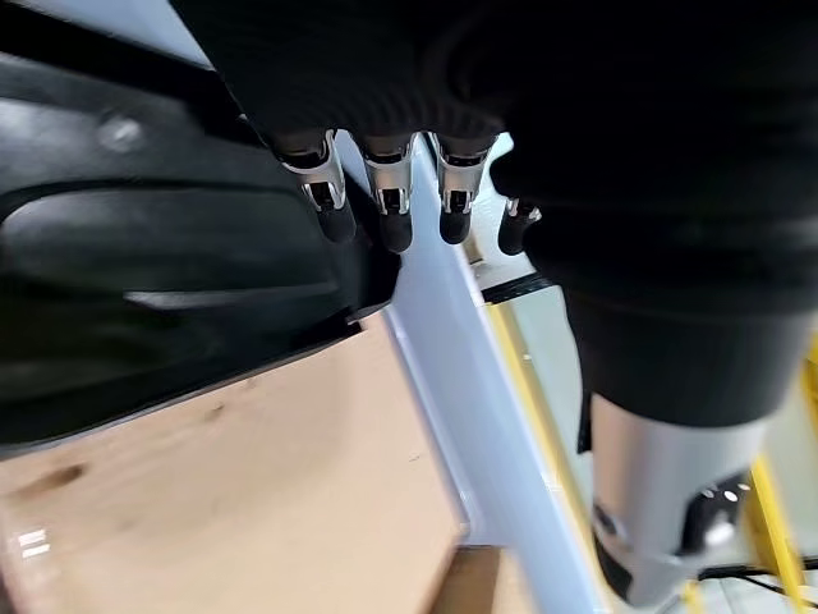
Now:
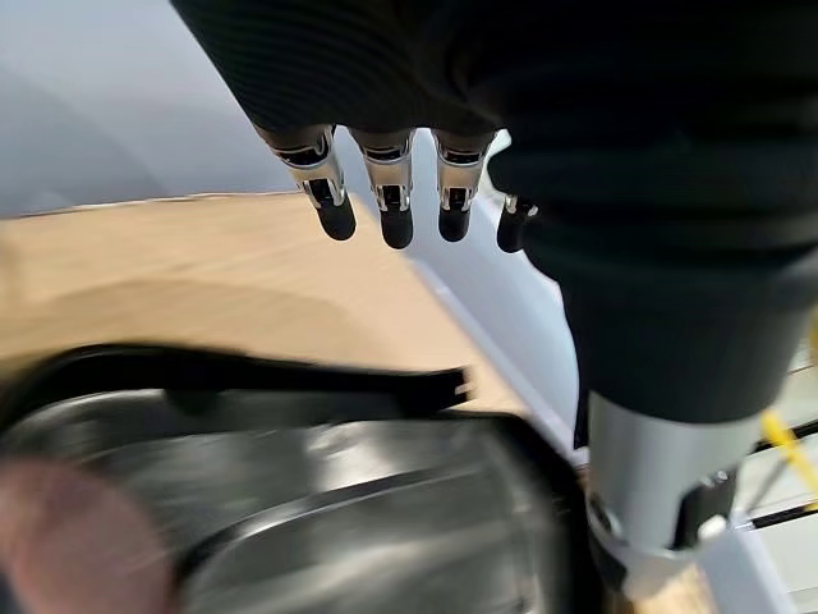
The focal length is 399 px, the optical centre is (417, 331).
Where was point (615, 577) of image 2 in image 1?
on the gripper
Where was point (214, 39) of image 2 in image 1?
on the gripper
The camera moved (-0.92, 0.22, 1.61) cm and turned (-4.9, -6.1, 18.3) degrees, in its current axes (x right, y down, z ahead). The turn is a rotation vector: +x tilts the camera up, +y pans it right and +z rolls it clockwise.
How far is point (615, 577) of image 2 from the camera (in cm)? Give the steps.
Same point in image 1: it moves with the camera, so can't triangulate
Estimated depth ~ 10.1 cm
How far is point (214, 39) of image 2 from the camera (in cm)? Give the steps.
Same point in image 1: it moves with the camera, so can't triangulate
Estimated depth ~ 7.7 cm
